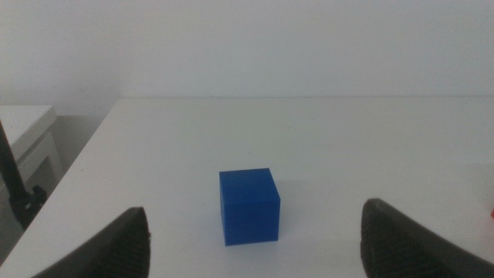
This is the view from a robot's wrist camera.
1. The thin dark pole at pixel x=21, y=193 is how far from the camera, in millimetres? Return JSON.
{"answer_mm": 425}
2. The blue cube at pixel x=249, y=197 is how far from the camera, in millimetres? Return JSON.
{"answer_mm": 312}
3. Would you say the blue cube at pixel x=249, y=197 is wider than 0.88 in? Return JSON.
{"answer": true}
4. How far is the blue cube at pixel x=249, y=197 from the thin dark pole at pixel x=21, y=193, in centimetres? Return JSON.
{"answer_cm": 29.8}
